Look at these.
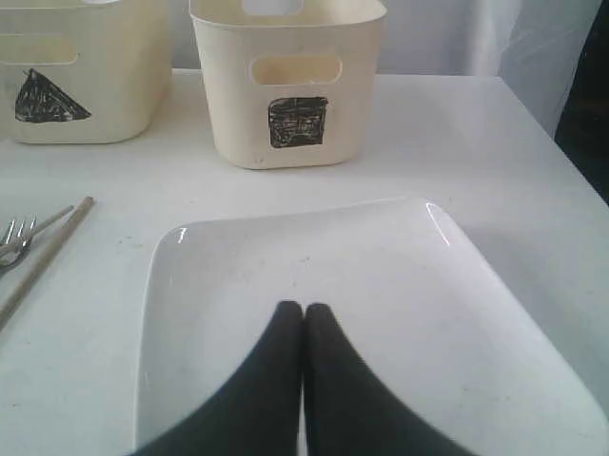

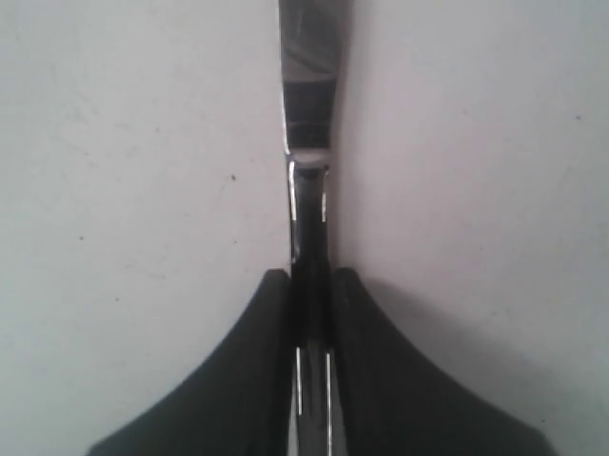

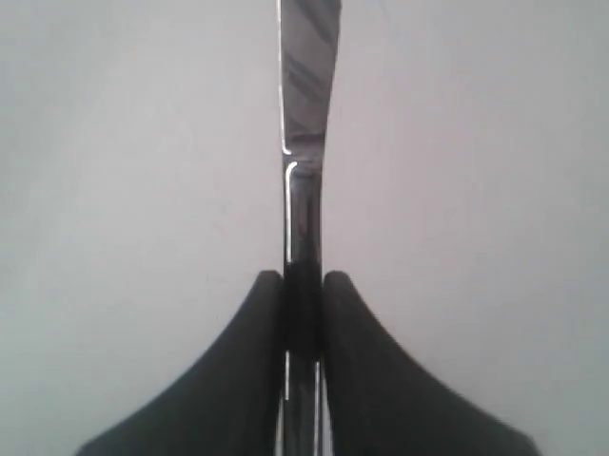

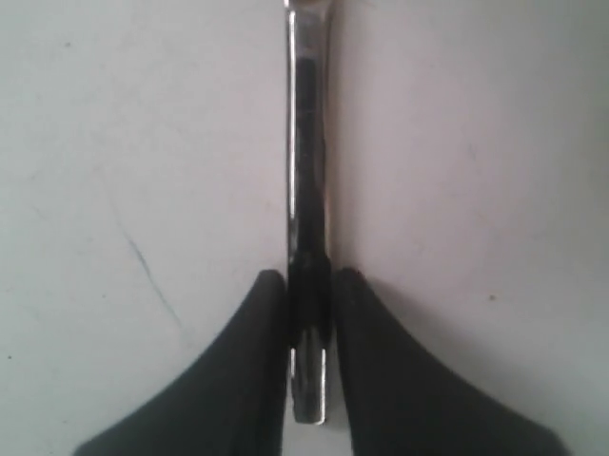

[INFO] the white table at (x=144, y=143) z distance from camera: 119 mm
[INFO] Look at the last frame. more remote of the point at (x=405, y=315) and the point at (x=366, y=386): The point at (x=405, y=315)
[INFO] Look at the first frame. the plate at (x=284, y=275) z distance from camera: 366 mm
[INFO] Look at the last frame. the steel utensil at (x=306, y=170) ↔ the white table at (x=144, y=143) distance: 42 mm
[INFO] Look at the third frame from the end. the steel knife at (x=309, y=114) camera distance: 110 mm
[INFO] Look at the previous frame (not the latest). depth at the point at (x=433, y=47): 237 mm
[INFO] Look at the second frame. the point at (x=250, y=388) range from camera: 72 mm
